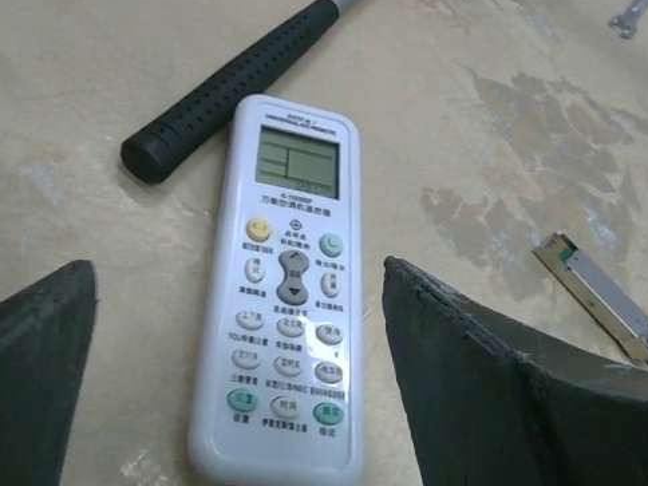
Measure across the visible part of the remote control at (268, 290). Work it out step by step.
Actual size ≈ 4.9 cm
Edge pixels: (210, 290), (362, 290)
Apparent size = 362 - 210 = 152 px
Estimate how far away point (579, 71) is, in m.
0.32
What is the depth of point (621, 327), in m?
0.22
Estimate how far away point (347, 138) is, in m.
0.22
